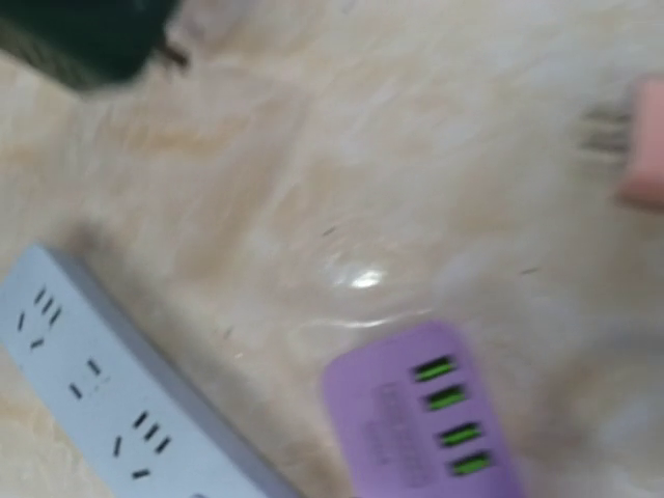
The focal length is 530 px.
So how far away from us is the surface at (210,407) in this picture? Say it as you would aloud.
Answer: Twenty centimetres
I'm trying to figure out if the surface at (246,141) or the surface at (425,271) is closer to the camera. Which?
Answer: The surface at (425,271)
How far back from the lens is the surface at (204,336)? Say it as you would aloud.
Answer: Twenty-one centimetres
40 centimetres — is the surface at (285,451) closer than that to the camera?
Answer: Yes
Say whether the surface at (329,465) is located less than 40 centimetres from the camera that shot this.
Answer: Yes
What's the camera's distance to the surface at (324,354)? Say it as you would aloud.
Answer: Twenty centimetres
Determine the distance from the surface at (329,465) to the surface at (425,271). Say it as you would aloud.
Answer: Eight centimetres
